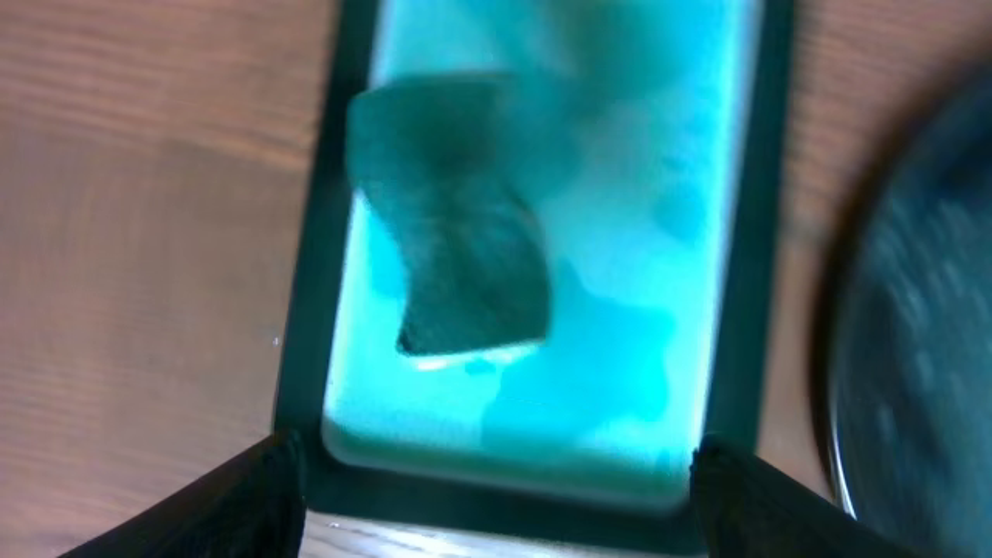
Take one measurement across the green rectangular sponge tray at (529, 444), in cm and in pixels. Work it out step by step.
Real span ≈ 22.0 cm
Edges: (304, 234), (771, 281)
Span in the image = sqrt((771 - 304)^2 + (281 - 234)^2) = 469 px
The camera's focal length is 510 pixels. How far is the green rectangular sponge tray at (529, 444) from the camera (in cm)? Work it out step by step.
Distance = focal length * real span / span in the image = 510 * 22.0 / 469 = 23.9 cm
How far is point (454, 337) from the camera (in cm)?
20.2
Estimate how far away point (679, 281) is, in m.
0.230
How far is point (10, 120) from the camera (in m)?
0.242
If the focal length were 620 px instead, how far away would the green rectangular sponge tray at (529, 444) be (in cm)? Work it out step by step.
Distance = focal length * real span / span in the image = 620 * 22.0 / 469 = 29.1 cm
